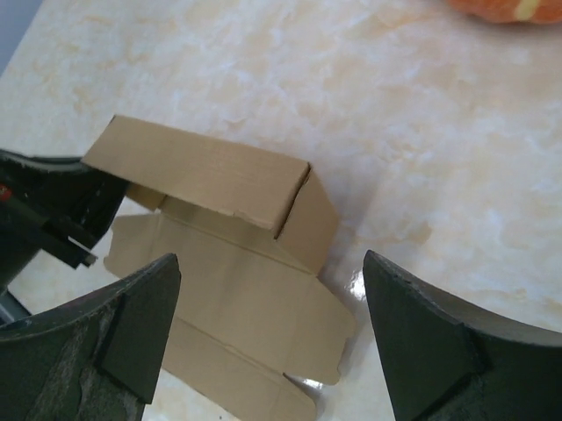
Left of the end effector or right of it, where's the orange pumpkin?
right
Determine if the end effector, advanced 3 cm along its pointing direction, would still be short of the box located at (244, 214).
yes
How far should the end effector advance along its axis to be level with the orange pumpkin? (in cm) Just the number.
18.4
